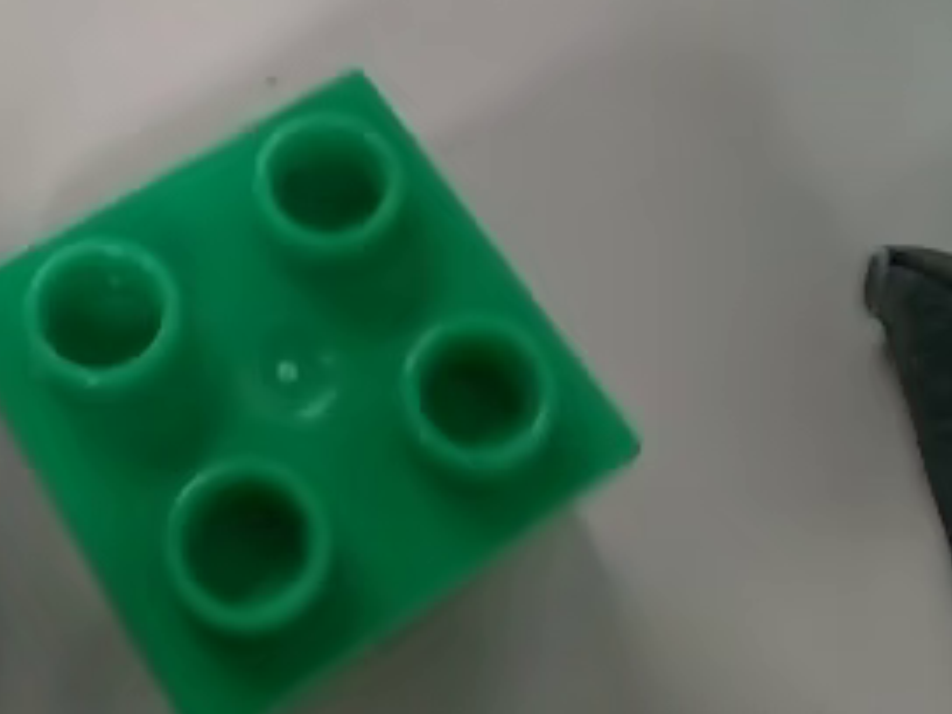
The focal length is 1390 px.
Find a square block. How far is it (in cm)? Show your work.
Position in the image: (285, 404)
Edges: (71, 536), (488, 235)
Size in the image = sqrt((488 - 71)^2 + (536 - 235)^2) = 514 px
Real size: about 3.1 cm
Distance = focal length * real size / size in the image = 1390 * 3.1 / 514 = 8.4 cm
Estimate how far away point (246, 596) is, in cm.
7.9
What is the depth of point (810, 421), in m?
0.102
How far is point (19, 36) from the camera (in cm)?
11.6
